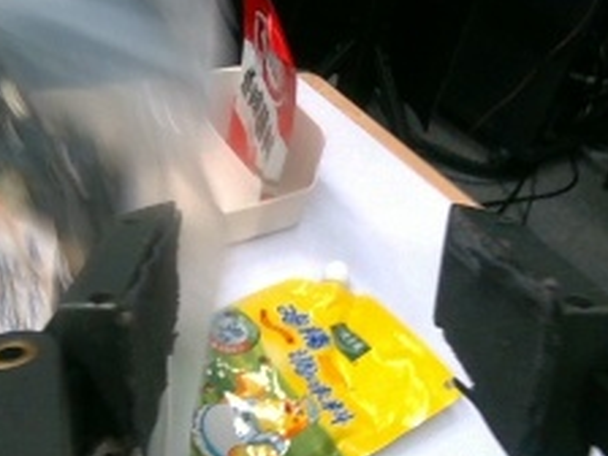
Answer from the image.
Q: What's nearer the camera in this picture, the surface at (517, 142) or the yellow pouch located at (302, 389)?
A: The yellow pouch located at (302, 389)
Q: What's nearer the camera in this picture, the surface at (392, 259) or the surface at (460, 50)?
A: The surface at (392, 259)
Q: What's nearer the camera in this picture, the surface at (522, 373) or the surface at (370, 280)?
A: The surface at (522, 373)
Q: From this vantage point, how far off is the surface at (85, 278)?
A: 7.5 cm
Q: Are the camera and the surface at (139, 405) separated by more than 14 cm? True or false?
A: False
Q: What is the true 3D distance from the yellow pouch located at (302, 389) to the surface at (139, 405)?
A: 32.4 cm
